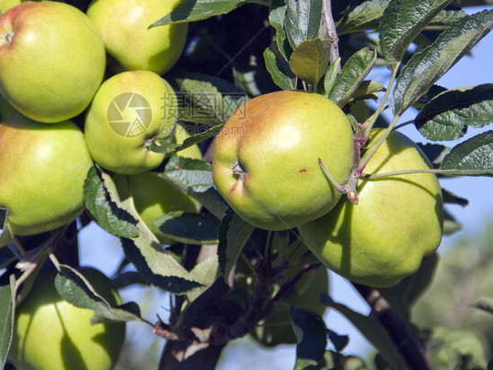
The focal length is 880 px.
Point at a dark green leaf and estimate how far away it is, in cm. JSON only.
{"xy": [443, 55], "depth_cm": 44.0}
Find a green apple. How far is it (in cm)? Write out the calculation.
Pixel: (381, 219)
Endpoints: (342, 274), (427, 158)
Size in pixels = sqrt((427 - 342)**2 + (274 - 158)**2) = 144 px
Physical size ~ 7.4 cm
Depth = focal length * physical size / size in pixels = 880 * 7.4 / 144 = 45.2 cm
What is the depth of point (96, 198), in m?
0.510
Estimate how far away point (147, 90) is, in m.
0.508
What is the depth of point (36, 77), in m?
0.491
